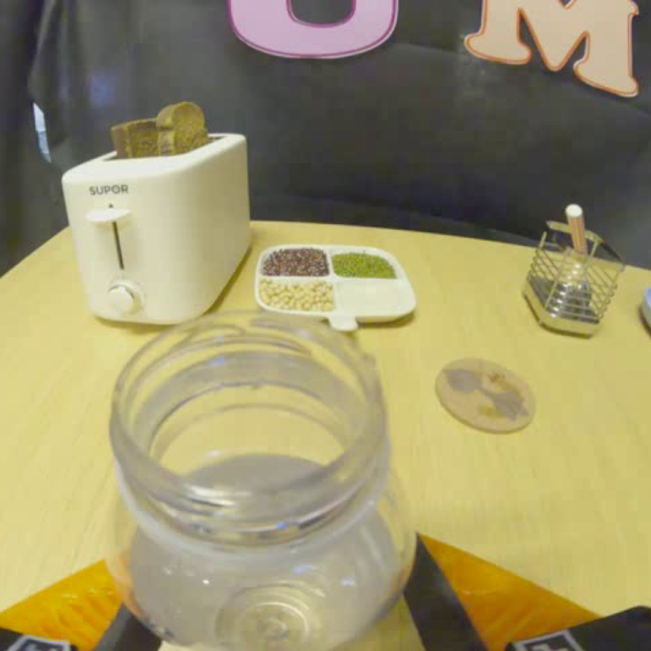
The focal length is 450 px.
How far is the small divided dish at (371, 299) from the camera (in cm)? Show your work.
Physical size: about 15.0 cm
Edge pixels: (254, 287), (411, 287)
Apparent size = 411 - 254 = 157 px
Depth = focal length * physical size / apparent size = 450 * 15.0 / 157 = 43.0 cm
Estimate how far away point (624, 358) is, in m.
0.375
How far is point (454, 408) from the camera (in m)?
0.306
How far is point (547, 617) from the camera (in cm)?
8.4
